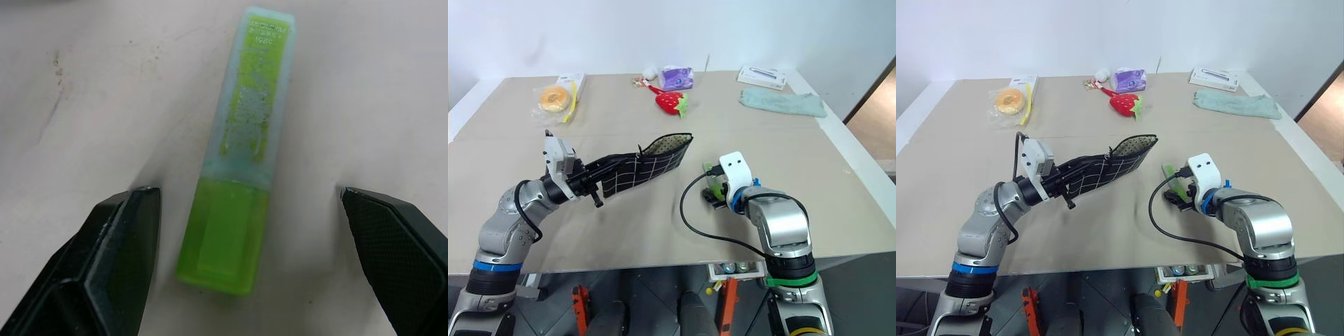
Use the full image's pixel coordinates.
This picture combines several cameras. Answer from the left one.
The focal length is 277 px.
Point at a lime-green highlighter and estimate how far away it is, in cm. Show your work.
Position in the image: (241, 158)
Opposite edges: (208, 142), (275, 158)
Span in the image = sqrt((275 - 208)**2 + (158 - 142)**2) = 69 px
Physical span ~ 2.4 cm
Distance = focal length * physical span / span in the image = 277 * 2.4 / 69 = 9.6 cm
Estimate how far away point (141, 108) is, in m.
0.11
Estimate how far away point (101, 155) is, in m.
0.10
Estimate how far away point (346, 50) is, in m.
0.12
